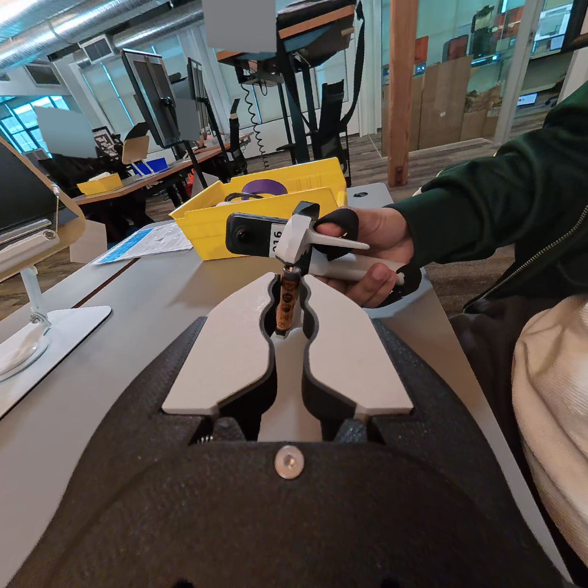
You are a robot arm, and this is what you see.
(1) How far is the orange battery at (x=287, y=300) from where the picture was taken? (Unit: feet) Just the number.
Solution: 0.5
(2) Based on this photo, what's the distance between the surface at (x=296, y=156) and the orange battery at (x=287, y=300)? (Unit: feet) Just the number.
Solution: 6.0
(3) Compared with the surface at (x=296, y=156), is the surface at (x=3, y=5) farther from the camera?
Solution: Yes.
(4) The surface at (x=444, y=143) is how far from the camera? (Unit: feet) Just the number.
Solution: 11.9
